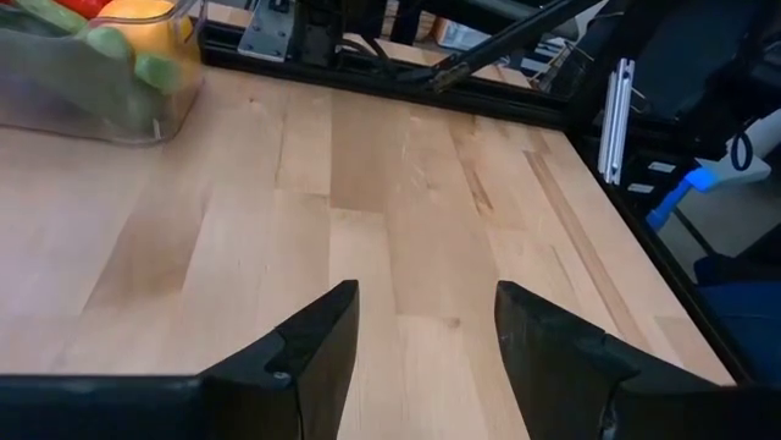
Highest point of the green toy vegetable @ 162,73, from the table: 0.061 metres
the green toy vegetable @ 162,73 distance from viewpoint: 0.315 metres
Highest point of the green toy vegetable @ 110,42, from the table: 0.075 metres
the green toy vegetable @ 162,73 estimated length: 0.039 metres
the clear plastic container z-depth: 0.301 metres
